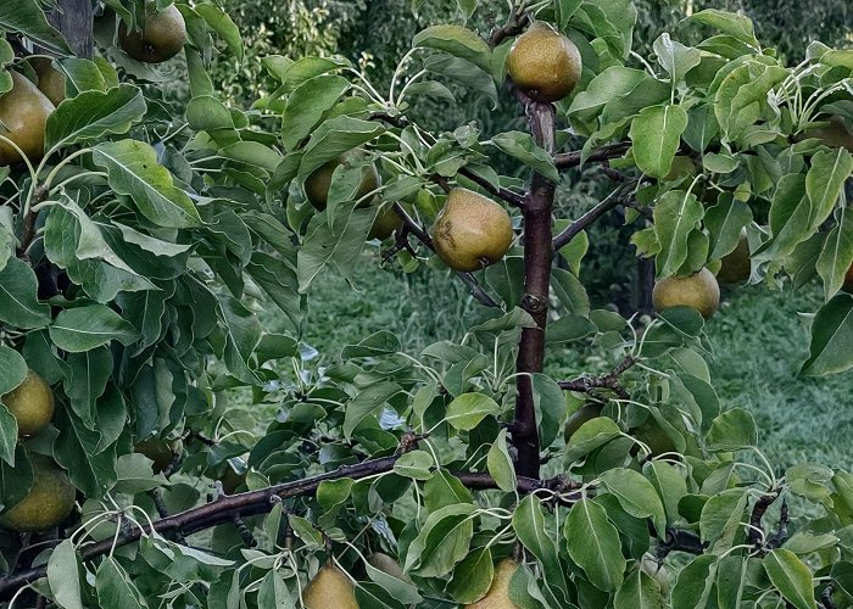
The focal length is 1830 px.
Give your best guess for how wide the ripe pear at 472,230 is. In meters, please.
About 0.07 meters.
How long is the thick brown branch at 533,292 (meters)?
About 0.30 meters.
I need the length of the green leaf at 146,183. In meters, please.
About 0.09 meters.
